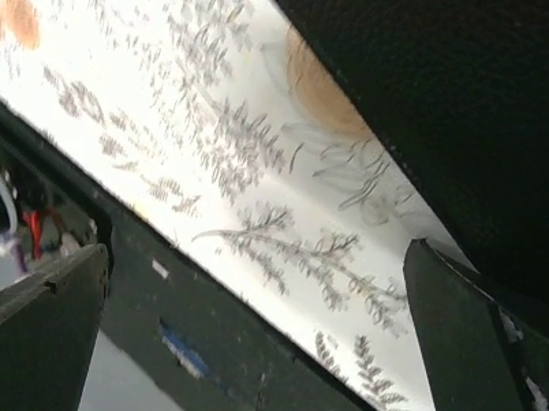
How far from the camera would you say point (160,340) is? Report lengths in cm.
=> approximately 29.9 centimetres
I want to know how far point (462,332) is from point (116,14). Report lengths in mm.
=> approximately 158 millimetres
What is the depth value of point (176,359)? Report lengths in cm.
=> approximately 29.4 centimetres
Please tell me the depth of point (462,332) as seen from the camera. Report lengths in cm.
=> approximately 11.2 centimetres
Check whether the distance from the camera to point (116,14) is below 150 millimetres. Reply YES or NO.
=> NO
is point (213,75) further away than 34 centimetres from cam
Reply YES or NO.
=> NO
